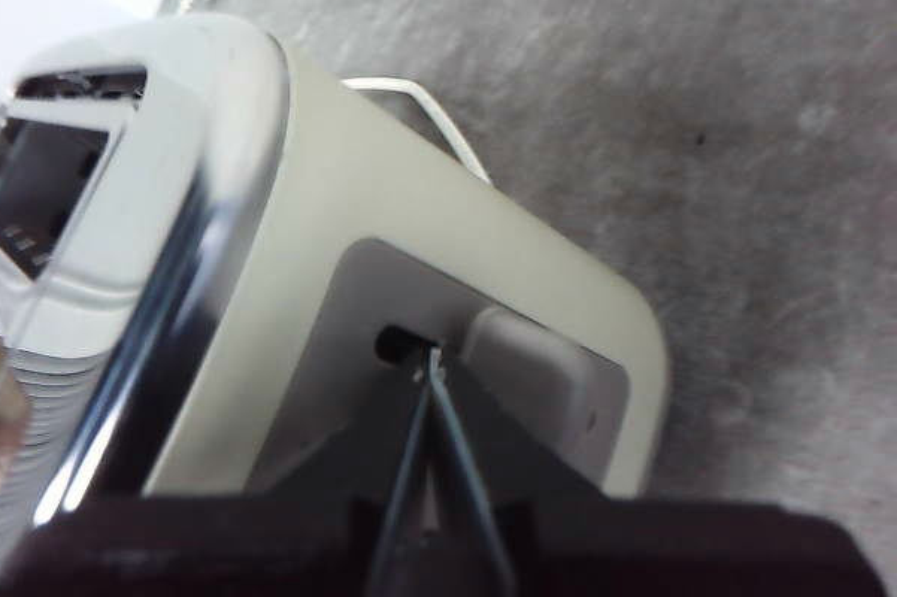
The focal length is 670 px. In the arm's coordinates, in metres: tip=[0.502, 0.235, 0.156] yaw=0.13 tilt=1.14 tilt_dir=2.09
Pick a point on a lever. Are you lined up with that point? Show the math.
Lever: at (388, 345)
Spot straight below the gripper: (704, 536)
Error right in the image ≈ -0.008 m
Error up in the image ≈ 0.011 m
Image right, in the arm's axes = (cos(yaw), sin(yaw)) = (cos(0.13), sin(0.13)) = (0.992, 0.130)
Image up, in the arm's axes = (-sin(yaw), cos(yaw)) = (-0.130, 0.992)
Move = error right × image right + error up × image up = -0.008 × (0.992, 0.130) + 0.011 × (-0.130, 0.992) = (-0.009, 0.010) m
New position = tip + move = (0.502, 0.235) + (-0.009, 0.010) = (0.493, 0.245) m
Distance to move = √((-0.009)² + 0.010²) = 0.013 m
Lined up (within 0.02 m)? 0.013 < 0.02, so yes
